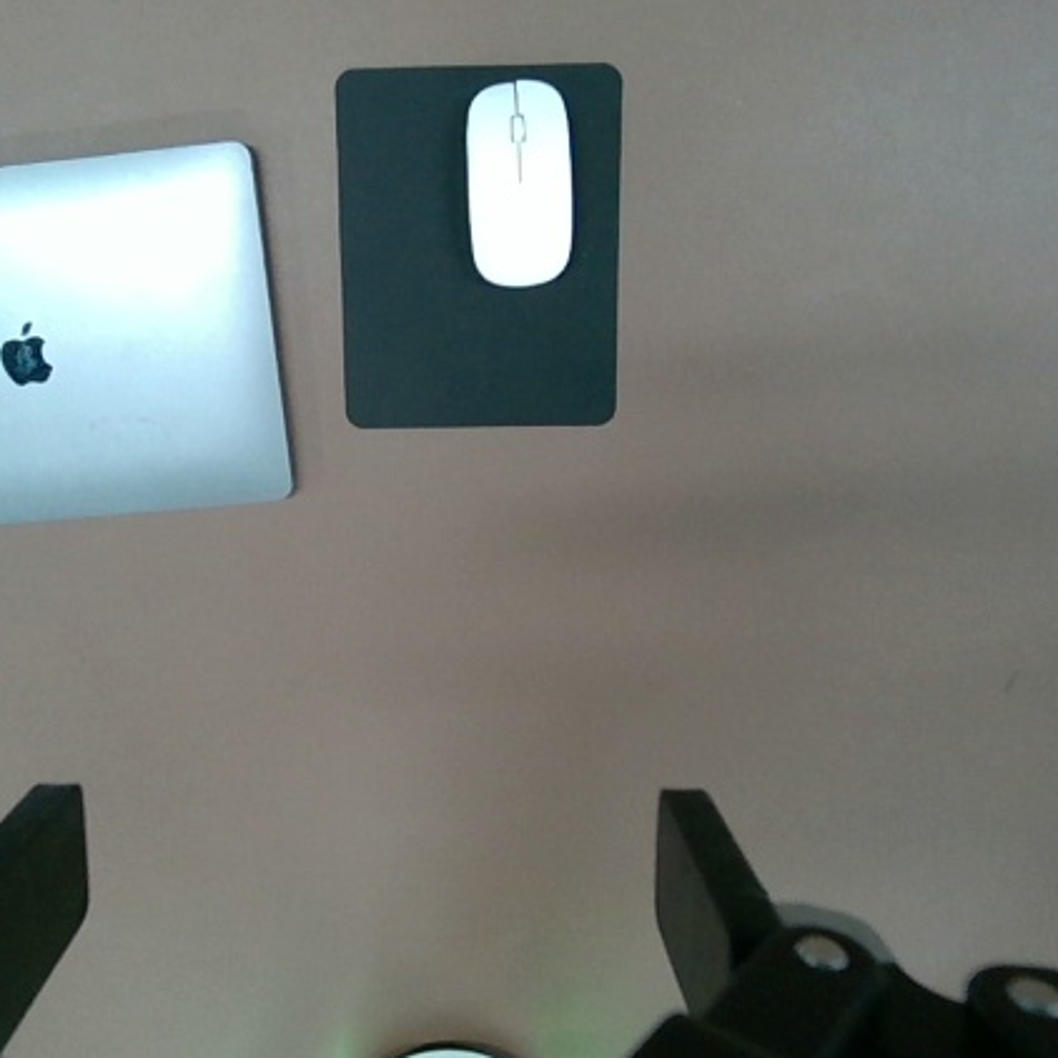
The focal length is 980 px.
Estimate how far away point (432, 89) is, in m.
0.560
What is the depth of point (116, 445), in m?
0.600
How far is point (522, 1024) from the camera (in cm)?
68.9
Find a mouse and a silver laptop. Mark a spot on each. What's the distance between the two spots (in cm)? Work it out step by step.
Mouse: pixel (520, 166), depth ≈ 54.6 cm
Silver laptop: pixel (18, 342), depth ≈ 58.8 cm
Gap across the image ≈ 31.5 cm
Depth gap = 58.8 − 54.6 = 4.2 cm
Distance = √(gap across the image² + depth gap²) = √(31.5² + 4.2²) = 31.8 cm
